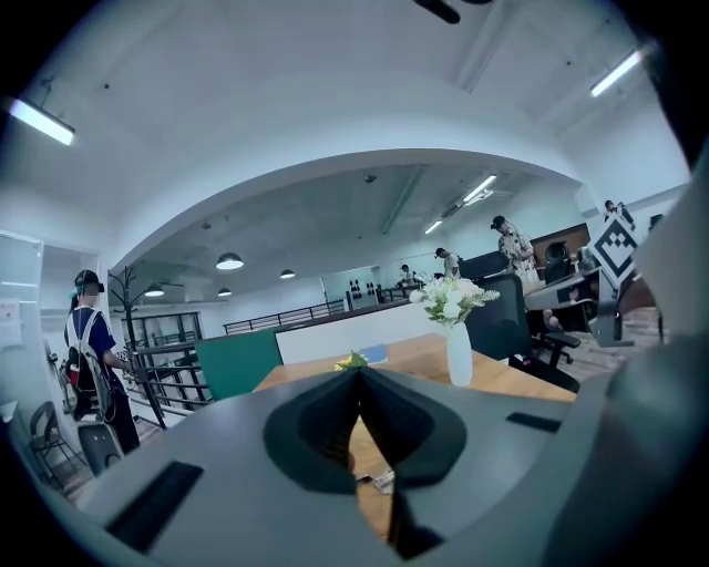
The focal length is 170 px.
Can you measure the spot at (465, 307) to the spot at (352, 161) (millimeters)? Looks like 1315 mm.
Work out how far the spot at (280, 379) is from the spot at (289, 331). [millimeters] Just about 283 mm.
Find the depth of the spot at (261, 169). [millimeters] That's 1062 mm.
Report the depth value at the spot at (289, 331). [millimeters] That's 935 mm.
Tell me by how much the spot at (352, 161) is farther from the camera than the spot at (465, 307). [millimeters] Around 728 mm deeper.
What's the camera depth reading for the spot at (280, 379) (millimeters)? Looks like 730 mm.
Estimate depth: the spot at (234, 147). [millimeters] Its depth is about 1087 mm.
Checking: how far is the spot at (376, 166) from my camera right now (millimeters)? The depth is 1252 mm.
